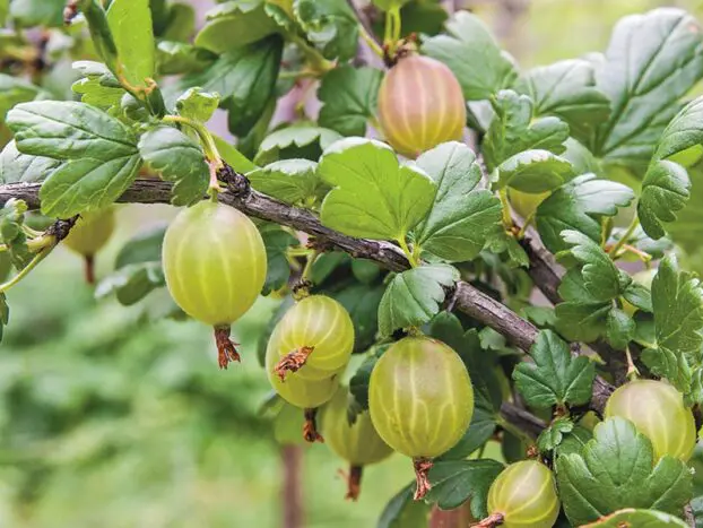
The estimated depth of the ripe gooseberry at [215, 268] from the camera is 7.7 inches.
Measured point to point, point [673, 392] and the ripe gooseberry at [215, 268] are 3.1 inches apart.
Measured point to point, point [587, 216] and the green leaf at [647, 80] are 2.4 inches apart.
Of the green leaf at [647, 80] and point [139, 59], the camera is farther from the green leaf at [647, 80].
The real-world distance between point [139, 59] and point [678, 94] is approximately 4.9 inches.
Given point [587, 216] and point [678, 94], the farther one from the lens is point [678, 94].
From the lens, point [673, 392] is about 8.2 inches away.
